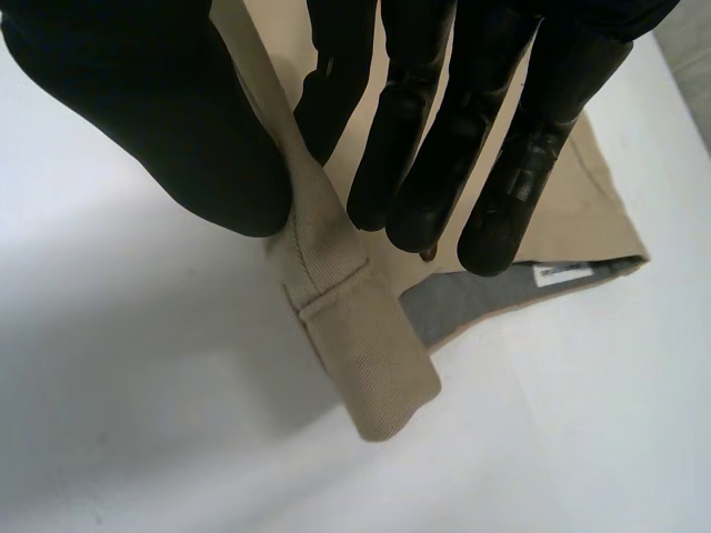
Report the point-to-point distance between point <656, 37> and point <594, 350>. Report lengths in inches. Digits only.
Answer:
22.7
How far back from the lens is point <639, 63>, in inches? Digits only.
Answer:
23.8
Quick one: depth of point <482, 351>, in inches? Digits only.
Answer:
10.5
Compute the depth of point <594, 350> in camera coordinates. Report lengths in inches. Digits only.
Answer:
12.7
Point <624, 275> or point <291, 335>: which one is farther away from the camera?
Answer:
point <624, 275>
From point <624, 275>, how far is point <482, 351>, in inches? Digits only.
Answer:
7.5
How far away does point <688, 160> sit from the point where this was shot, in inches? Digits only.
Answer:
22.9
